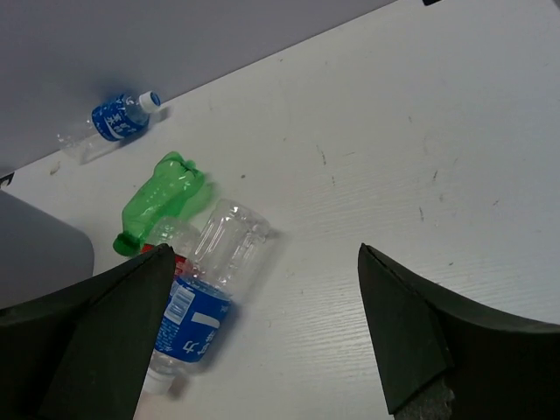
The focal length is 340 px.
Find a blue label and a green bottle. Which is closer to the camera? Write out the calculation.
Blue label: pixel (197, 308), depth ~ 33.1 cm
Green bottle: pixel (176, 192), depth ~ 43.8 cm
Depths: 33.1 < 43.8
Answer: blue label
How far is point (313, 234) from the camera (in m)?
0.372
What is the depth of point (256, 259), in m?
0.390
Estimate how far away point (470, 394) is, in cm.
6.6
